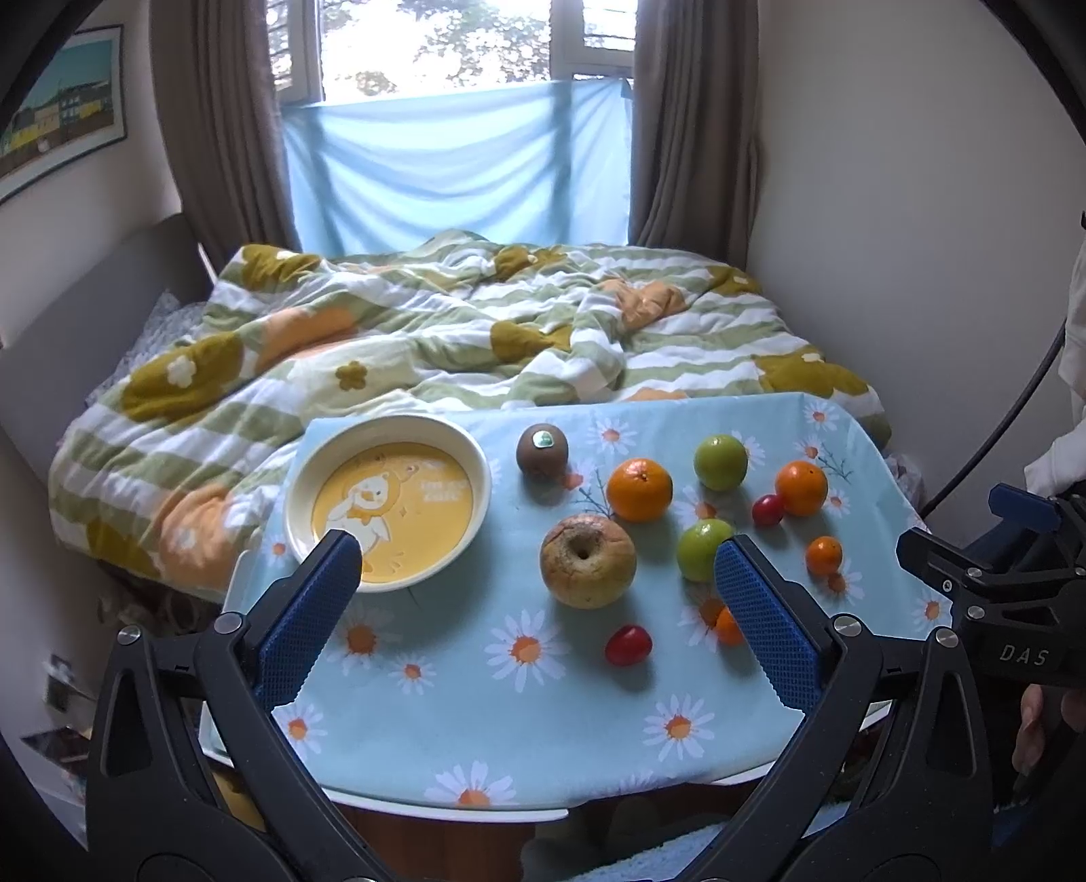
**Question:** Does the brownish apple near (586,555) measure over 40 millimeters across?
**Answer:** Yes.

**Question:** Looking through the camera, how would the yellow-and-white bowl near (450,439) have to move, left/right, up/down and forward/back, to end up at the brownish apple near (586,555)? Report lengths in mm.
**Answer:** Right 123 millimeters; down 78 millimeters; back 122 millimeters.

